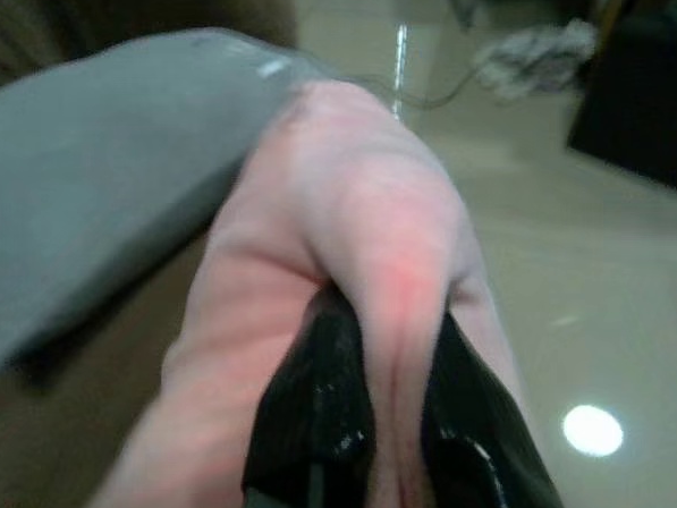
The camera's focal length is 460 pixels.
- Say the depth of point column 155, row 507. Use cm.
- 8.7 centimetres from the camera.
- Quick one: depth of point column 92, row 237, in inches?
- Close to 13.3 inches.
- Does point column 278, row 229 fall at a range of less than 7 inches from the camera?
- yes
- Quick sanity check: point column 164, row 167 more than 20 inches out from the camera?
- no
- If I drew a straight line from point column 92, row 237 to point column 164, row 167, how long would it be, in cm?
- About 7.7 centimetres, straight-line.
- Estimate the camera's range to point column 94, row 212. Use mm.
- Close to 339 millimetres.
